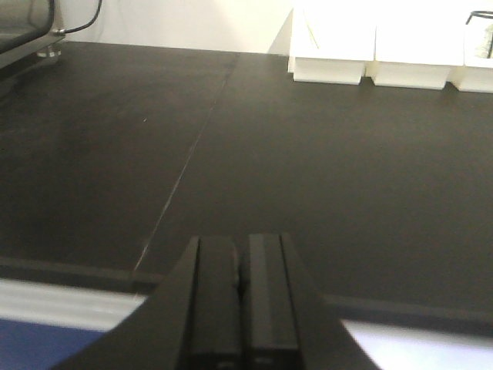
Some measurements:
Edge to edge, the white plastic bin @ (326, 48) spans 15.4 centimetres.
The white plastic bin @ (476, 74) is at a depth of 71.5 centimetres.
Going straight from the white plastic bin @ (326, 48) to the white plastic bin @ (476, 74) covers 28.1 centimetres.
